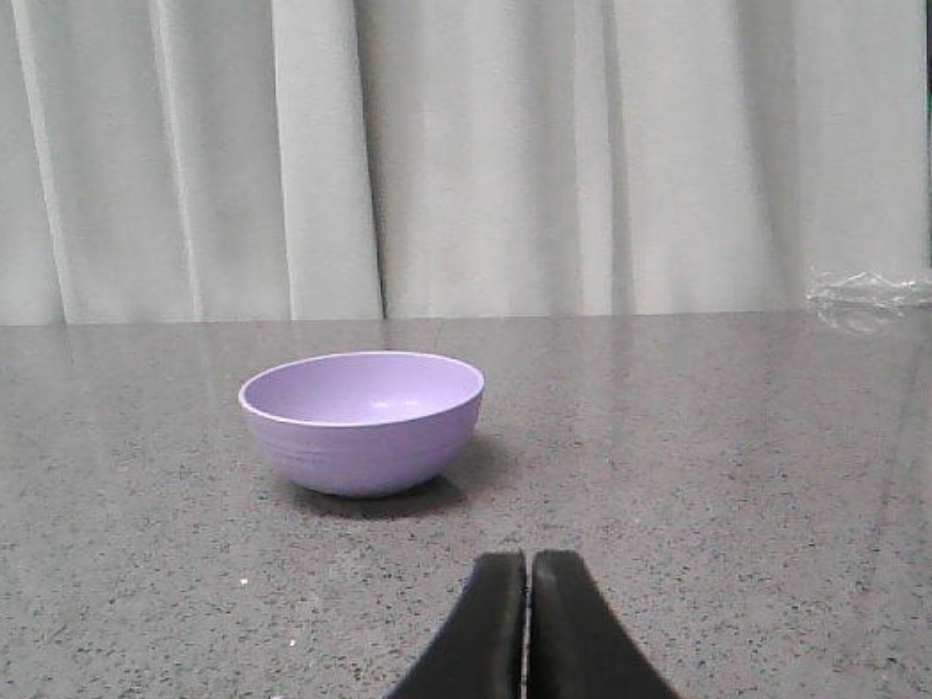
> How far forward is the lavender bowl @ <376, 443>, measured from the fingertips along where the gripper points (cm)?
29.8 cm
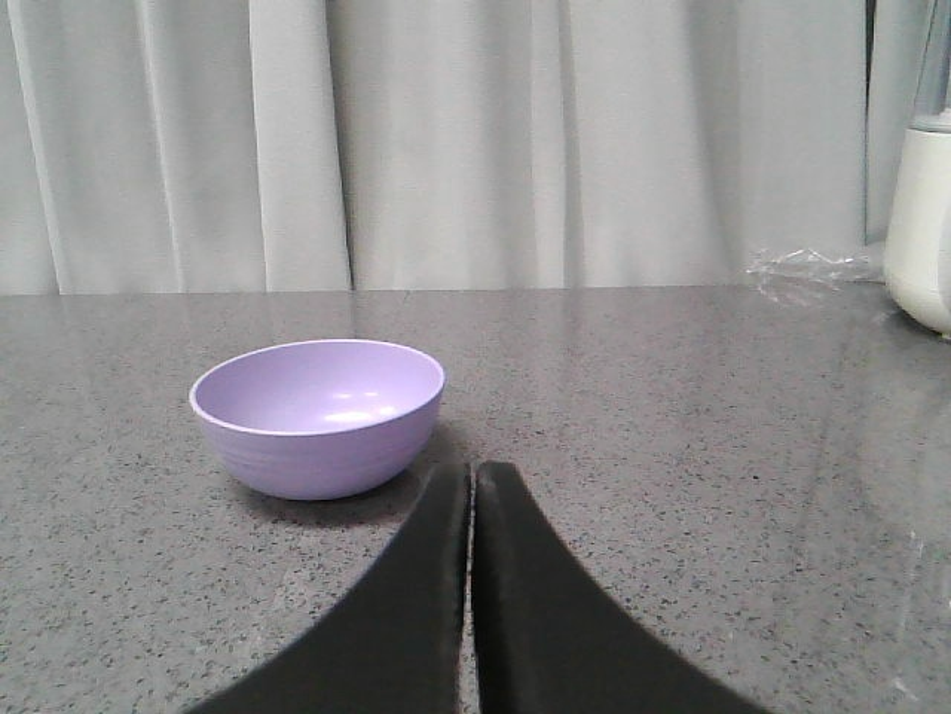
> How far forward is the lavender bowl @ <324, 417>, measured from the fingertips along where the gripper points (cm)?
30.0 cm
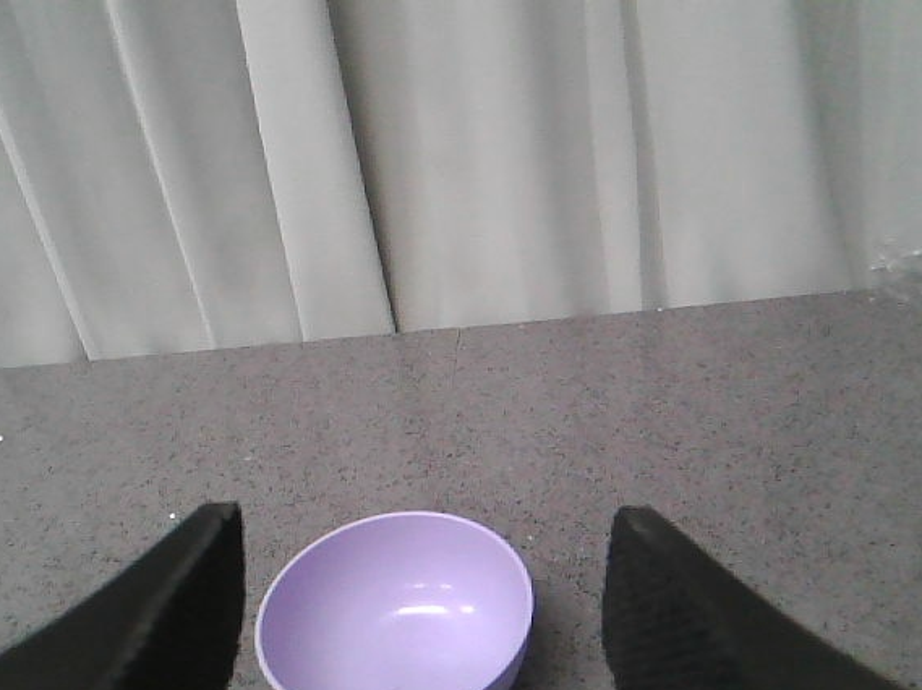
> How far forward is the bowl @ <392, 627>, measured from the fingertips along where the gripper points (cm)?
24.8 cm
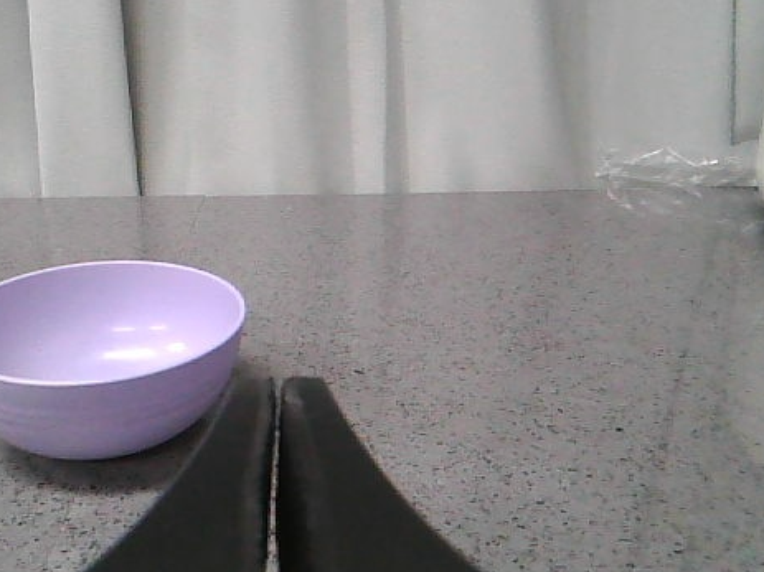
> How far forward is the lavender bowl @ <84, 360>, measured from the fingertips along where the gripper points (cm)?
26.3 cm
